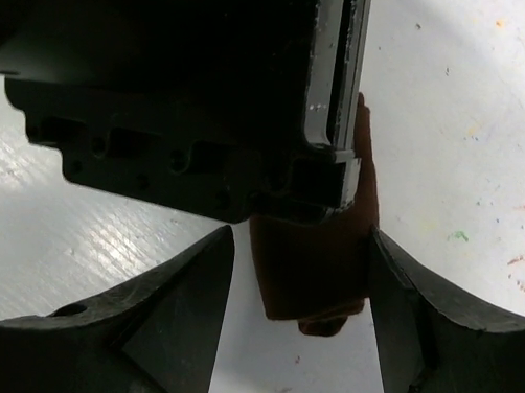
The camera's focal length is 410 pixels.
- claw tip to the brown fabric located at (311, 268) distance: 0.5 in
